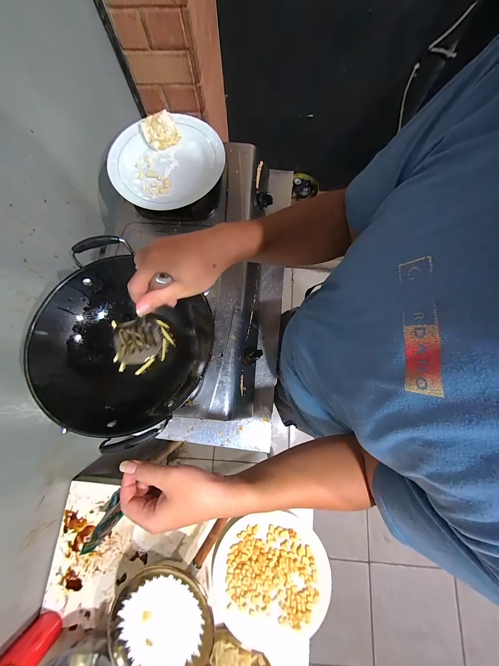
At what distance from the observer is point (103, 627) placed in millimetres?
496

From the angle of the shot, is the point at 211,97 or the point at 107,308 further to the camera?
the point at 211,97

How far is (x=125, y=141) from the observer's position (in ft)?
1.766

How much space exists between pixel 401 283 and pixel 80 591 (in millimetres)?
871

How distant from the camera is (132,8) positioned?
1.703 feet

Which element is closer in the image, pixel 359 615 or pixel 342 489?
pixel 342 489

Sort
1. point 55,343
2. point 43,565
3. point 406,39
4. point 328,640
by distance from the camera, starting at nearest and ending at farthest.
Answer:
point 55,343 < point 43,565 < point 406,39 < point 328,640

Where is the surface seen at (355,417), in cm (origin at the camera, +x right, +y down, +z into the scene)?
(11.4, 9.2, 25.1)

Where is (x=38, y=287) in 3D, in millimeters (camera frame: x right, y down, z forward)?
(-409, -88, 448)

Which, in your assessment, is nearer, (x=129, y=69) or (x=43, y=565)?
(x=43, y=565)

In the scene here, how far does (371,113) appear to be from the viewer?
100.4 centimetres

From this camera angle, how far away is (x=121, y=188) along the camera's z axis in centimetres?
50.5

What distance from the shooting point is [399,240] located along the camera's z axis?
197 mm

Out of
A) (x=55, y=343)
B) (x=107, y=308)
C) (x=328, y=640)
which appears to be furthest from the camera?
(x=328, y=640)

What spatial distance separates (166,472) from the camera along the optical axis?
0.876ft

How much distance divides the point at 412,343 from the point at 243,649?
0.751 meters

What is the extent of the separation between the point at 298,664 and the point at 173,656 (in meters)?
0.259

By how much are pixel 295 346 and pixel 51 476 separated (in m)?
0.608

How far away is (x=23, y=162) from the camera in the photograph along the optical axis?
404 millimetres

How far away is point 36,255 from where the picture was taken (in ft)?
1.441

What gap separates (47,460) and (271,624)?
0.594m

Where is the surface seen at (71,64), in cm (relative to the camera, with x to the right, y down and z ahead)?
(-44.8, -67.5, 58.1)

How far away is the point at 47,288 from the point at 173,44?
69.2 centimetres
